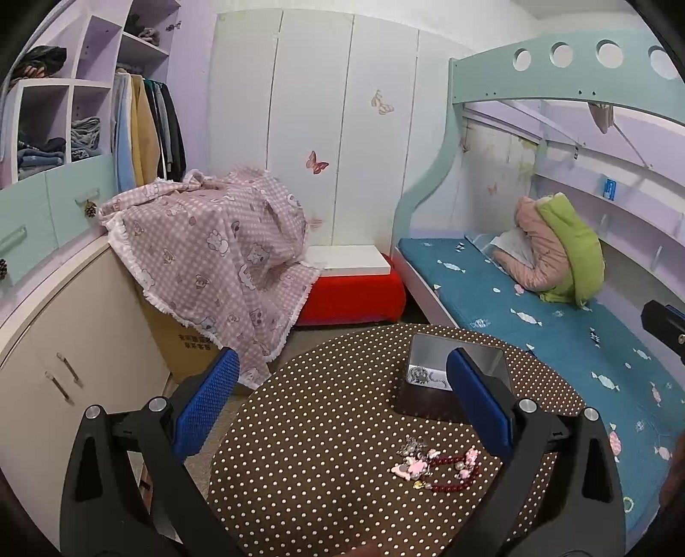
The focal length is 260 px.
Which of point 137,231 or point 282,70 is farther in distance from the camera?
point 282,70

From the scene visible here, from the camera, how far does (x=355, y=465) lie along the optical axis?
0.240 metres

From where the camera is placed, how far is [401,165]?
1.425 metres

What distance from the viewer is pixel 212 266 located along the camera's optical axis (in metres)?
0.726

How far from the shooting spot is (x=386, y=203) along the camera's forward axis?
153.1cm

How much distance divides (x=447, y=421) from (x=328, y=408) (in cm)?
16.0

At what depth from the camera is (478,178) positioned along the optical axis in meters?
1.518

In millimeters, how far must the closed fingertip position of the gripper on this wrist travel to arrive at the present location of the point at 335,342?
301

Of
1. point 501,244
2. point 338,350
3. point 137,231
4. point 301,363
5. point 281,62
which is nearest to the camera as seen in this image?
point 301,363

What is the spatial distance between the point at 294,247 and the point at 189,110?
3.108 ft

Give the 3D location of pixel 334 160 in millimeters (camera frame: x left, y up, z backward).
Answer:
(47, 639, -1360)

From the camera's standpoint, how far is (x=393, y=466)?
0.237 m

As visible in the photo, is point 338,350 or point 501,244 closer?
point 338,350

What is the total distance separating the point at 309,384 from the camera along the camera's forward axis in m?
0.344

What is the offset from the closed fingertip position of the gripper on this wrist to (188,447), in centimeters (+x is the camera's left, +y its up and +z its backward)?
(4.8, -1.9, 7.2)

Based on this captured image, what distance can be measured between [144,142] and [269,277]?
0.840 meters

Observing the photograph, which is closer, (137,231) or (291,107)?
(137,231)

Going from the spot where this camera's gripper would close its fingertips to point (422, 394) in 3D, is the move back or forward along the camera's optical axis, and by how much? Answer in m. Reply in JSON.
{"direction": "forward", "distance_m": 0.146}

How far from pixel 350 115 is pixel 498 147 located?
1042 mm

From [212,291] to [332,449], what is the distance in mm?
661

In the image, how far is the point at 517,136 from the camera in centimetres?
138.6

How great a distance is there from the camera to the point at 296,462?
0.781 ft

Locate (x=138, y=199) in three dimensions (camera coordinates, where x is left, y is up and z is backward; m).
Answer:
(0.732, 0.274, -0.702)

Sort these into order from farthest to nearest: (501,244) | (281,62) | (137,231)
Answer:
(501,244) → (281,62) → (137,231)

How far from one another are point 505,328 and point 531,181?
1429mm

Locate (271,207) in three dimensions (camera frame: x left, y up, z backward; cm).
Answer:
(30.7, 29.3, -107.6)

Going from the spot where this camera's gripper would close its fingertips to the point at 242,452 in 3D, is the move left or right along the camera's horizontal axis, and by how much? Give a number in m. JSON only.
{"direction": "left", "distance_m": 0.116}
